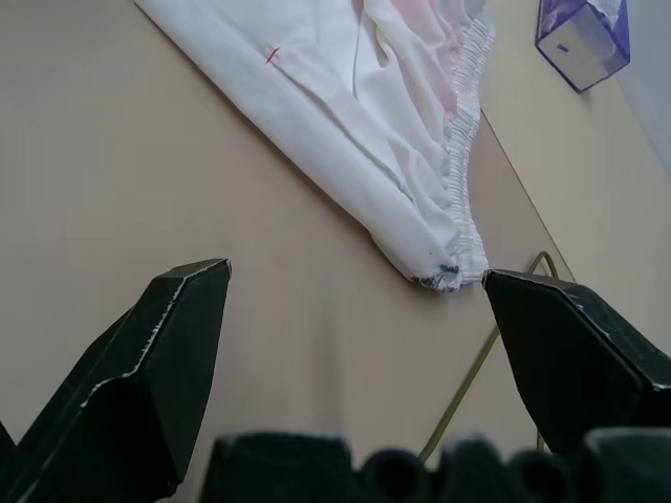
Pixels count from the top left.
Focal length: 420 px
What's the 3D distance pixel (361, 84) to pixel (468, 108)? about 9.7 cm
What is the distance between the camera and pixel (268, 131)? about 21.1 cm
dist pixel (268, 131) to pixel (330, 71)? about 5.2 cm
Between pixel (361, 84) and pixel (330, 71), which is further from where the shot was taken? pixel (361, 84)
